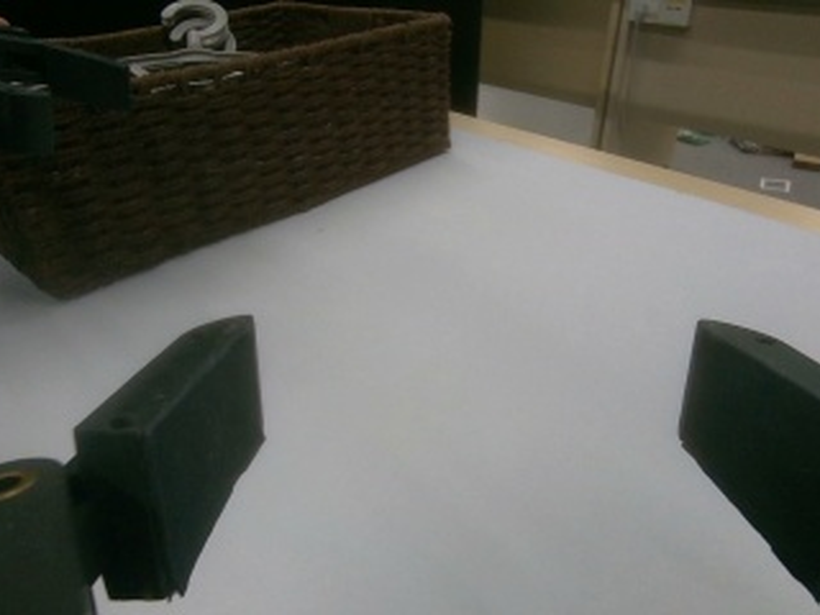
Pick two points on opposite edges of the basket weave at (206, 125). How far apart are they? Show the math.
Physical span ≈ 11.4 cm
Opposite edges: (182, 70), (249, 225)
Apparent span = √((249 − 182)² + (225 − 70)²) = 169 px
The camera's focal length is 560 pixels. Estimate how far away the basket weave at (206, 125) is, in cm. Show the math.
Depth = focal length × physical span / apparent span = 560 × 11.4 / 169 = 37.8 cm
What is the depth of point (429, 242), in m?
0.406
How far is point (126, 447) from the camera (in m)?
0.064
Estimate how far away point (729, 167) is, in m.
2.116
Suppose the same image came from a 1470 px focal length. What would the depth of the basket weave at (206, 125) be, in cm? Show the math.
Depth = focal length × physical span / apparent span = 1470 × 11.4 / 169 = 99.2 cm
